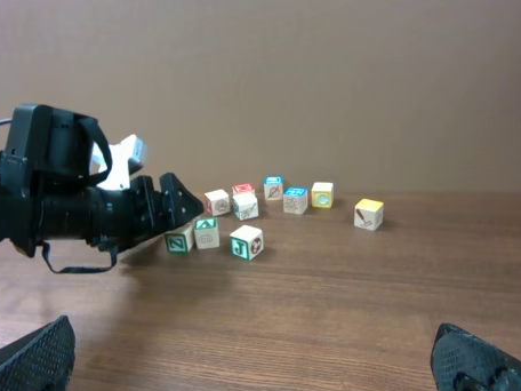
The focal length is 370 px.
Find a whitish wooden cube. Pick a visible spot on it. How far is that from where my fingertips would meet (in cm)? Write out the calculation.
Where the fingertips would meet: at (252, 340), depth ≈ 9.5 cm
Whitish wooden cube: at (246, 239), depth ≈ 45.5 cm
Ahead = object depth − fingertip depth = 45.5 − 9.5 = 36.0 cm
Right of the fingertips ≈ -0.9 cm
Down from the fingertips ≈ 0.8 cm
Distance = √(ahead² + right² + down²) = √(36.0² + (-0.9)² + 0.8²) = 36.0 cm
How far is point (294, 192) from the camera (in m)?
0.56
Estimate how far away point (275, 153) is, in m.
0.62
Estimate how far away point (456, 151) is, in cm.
56.0
